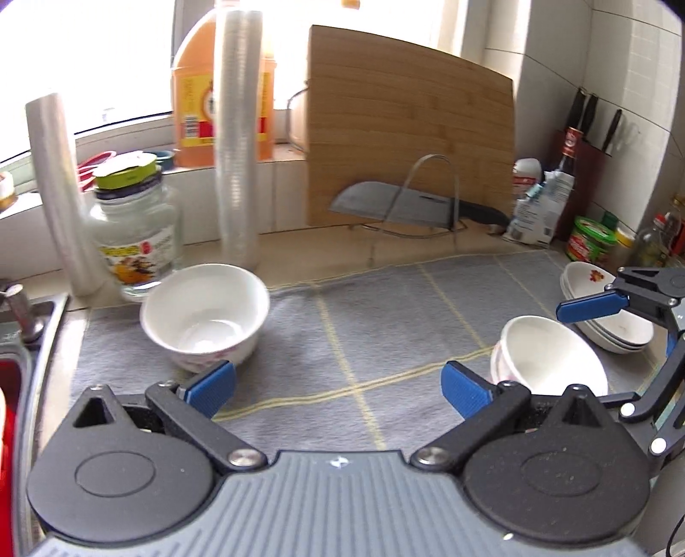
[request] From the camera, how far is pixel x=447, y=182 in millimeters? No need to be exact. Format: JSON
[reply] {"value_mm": 411}
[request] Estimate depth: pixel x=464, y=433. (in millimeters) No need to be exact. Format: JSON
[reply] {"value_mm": 65}
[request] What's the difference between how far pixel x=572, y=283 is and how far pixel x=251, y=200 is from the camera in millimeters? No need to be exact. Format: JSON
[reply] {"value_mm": 56}
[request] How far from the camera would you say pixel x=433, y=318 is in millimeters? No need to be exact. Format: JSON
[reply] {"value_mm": 346}
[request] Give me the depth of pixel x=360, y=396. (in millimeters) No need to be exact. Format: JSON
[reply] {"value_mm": 260}
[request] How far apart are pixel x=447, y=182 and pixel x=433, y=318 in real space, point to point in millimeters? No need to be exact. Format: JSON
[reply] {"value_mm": 197}
